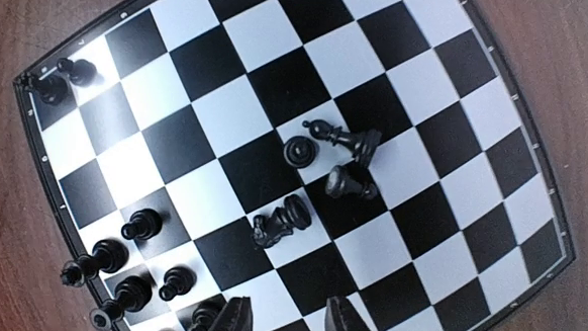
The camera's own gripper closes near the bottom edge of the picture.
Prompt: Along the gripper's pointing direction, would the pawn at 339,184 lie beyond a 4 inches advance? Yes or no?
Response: no

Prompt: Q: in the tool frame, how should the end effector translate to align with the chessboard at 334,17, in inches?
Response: right 1.0 / up 2.8

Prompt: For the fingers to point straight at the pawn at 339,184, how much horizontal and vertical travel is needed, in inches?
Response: right 1.0 / up 0.1

